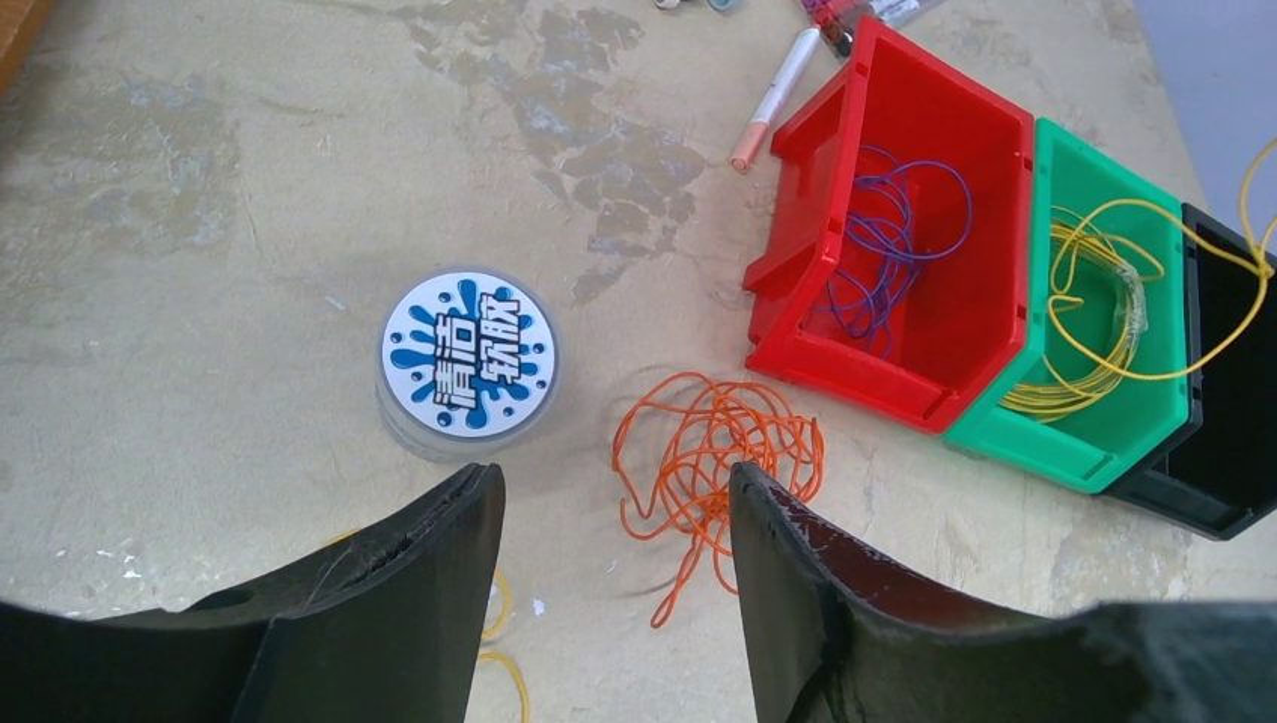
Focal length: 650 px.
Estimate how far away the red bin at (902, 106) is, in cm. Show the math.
Real span: about 18.1 cm
Edges: (842, 396), (959, 72)
Apparent span = sqrt((959 - 842)^2 + (396 - 72)^2) = 344 px
Depth = focal length * real span / apparent span = 650 * 18.1 / 344 = 34.2 cm
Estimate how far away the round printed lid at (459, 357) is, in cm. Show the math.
Real span: about 5.8 cm
Edges: (381, 364), (555, 349)
Apparent span = sqrt((555 - 381)^2 + (364 - 349)^2) = 175 px
Depth = focal length * real span / apparent span = 650 * 5.8 / 175 = 21.5 cm
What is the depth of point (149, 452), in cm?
24.0
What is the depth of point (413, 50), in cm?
31.2
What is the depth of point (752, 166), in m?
0.373
